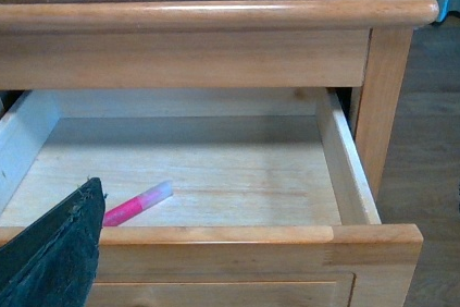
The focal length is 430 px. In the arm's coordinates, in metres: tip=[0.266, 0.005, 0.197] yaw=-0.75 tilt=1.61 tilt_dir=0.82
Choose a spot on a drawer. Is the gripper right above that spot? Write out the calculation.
Drawer: pixel (268, 250)
Spot straight below the gripper: below the image
Offset right in the image ≈ 0.005 m
Offset up in the image ≈ 0.114 m
Image right, in the arm's axes = (cos(yaw), sin(yaw)) = (cos(-0.75), sin(-0.75)) = (0.732, -0.682)
Image up, in the arm's axes = (-sin(yaw), cos(yaw)) = (0.682, 0.732)
Move = offset right · image right + offset up · image up = 0.005 · (0.732, -0.682) + 0.114 · (0.682, 0.732) = (0.081, 0.080) m
Target = tip + move = (0.266, 0.005) + (0.081, 0.080) = (0.347, 0.085) m
Length of the move = √(0.081² + 0.080²) = 0.114 m
Lined up (within 0.02 m)? 0.114 ≥ 0.02, so no
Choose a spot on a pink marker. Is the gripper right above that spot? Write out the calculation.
Pink marker: pixel (135, 206)
Spot straight below the gripper: below the image
Offset right in the image ≈ -0.117 m
Offset up in the image ≈ 0.241 m
Image right, in the arm's axes = (cos(yaw), sin(yaw)) = (cos(-0.75), sin(-0.75)) = (0.732, -0.682)
Image up, in the arm's axes = (-sin(yaw), cos(yaw)) = (0.682, 0.732)
Move = offset right · image right + offset up · image up = -0.117 · (0.732, -0.682) + 0.241 · (0.682, 0.732) = (0.079, 0.256) m
Target = tip + move = (0.266, 0.005) + (0.079, 0.256) = (0.345, 0.261) m
Length of the move = √(0.079² + 0.256²) = 0.268 m
Lined up (within 0.02 m)? 0.268 ≥ 0.02, so no
